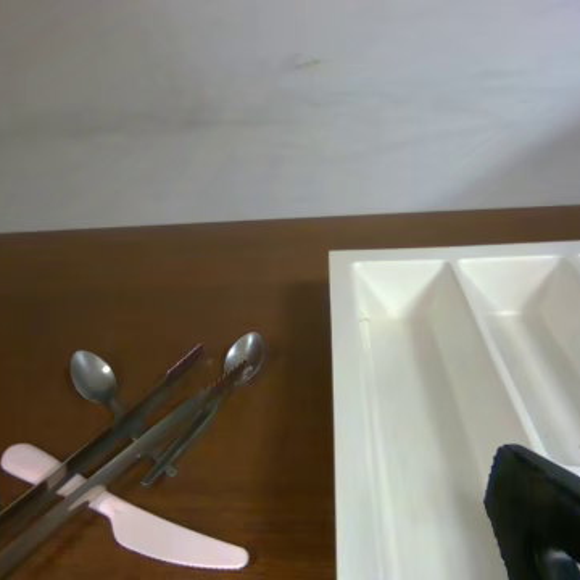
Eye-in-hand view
sideways + vertical offset from gripper axis to the white plastic utensil at x=149, y=534
(Unit: centimetres) Return JSON. Positive means right and down.
Answer: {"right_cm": -5.0, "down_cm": 16.2}
I need the approach-axis distance from the fingertips to the white plastic utensil at x=149, y=534. (Unit: centimetres) Return JSON.
Answer: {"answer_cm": 11.8}
